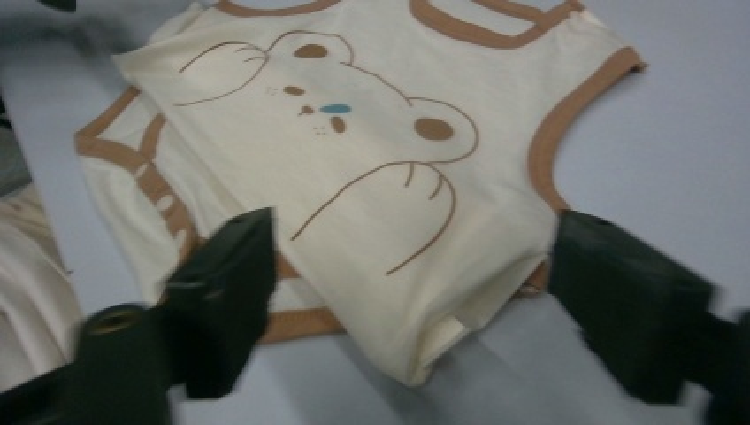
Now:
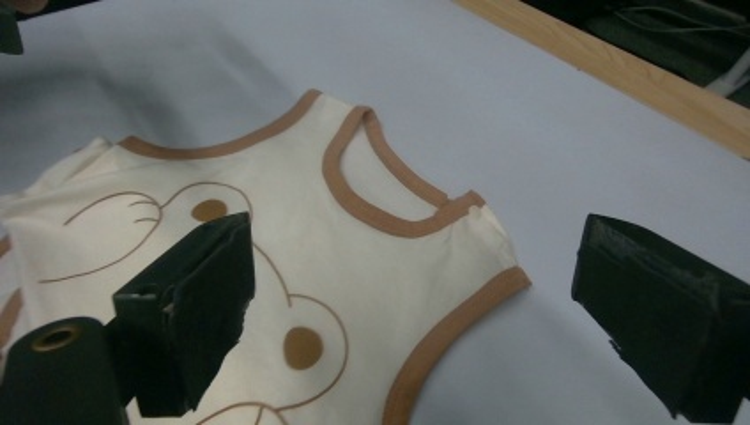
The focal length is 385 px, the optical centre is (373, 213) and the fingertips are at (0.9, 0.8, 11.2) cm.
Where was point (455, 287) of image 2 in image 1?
[569, 74]
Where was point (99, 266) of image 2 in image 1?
[223, 93]
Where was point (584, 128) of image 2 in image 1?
out of view
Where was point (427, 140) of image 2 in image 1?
out of view
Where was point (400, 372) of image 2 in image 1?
[535, 136]
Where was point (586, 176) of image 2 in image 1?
out of view
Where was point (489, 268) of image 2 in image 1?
[600, 53]
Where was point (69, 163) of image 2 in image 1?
[174, 23]
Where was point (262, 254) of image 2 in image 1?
[372, 75]
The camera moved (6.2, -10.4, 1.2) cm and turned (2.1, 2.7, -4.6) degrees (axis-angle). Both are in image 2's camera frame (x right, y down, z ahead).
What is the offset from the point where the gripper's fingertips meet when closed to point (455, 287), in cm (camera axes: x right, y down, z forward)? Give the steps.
Same point in image 1: (569, 74)
Lens distortion: small
With the camera's turn undone = (569, 74) rotated by (-2.1, -2.7, 4.6) degrees = (554, 108)
Shift in y = 108 - 287 = -179 px
Pixels from centre = 108 - 213 = -105 px
Depth = (focal length * move down - pixels from centre * move ahead) / shift = (385 * (-10.4) - (-105) * 1.2) / (-179) = (-4004 - (-126)) / (-179) = -3878 / (-179) = 21.7 cm
Right of the camera = (x - centre x) * depth / focal length = (455 - 373) * 21.7 / 385 = 4.6 cm
Down from the camera = (y - centre y) * depth / focal length = (287 - 213) * 21.7 / 385 = 4.2 cm
From the fingertips = (right, down, depth) - fingertips = (4.6, 4.2, 21.7) - (0.9, 0.8, 11.2) = (3.7, 3.4, 10.5) cm
Between the fingers? no
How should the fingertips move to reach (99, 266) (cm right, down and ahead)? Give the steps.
Same point in image 1: (223, 93)
Lens distortion: small
With the camera's turn undone = (223, 93) rotated by (-2.1, -2.7, 4.6) degrees = (213, 94)
Shift in y = 94 - 266 = -172 px
Pixels from centre = 94 - 213 = -119 px
Depth = (focal length * move down - pixels from centre * move ahead) / shift = (385 * (-10.4) - (-119) * 1.2) / (-172) = (-4004 - (-142.8)) / (-172) = -3861.2 / (-172) = 22.4 cm
Right of the camera ≈ -16.1 cm
Down from the camera ≈ 3.1 cm
From the fingertips = (right, down, depth) - fingertips = (-16.1, 3.1, 22.4) - (0.9, 0.8, 11.2) = (-17.0, 2.3, 11.2) cm
Between the fingers? no
